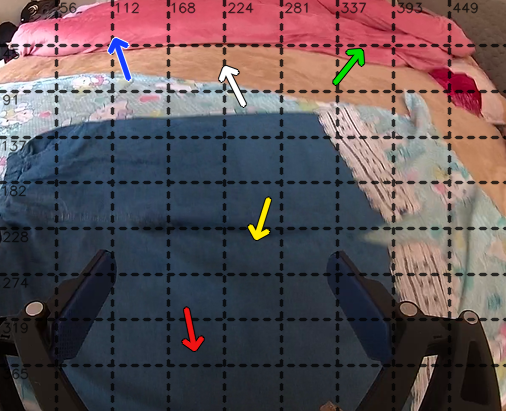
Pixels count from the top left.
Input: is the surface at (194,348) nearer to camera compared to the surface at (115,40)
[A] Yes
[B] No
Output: A
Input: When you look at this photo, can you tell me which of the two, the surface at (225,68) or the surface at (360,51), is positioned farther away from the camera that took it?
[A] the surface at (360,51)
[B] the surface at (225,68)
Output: A
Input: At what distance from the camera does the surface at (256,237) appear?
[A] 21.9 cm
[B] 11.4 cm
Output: A
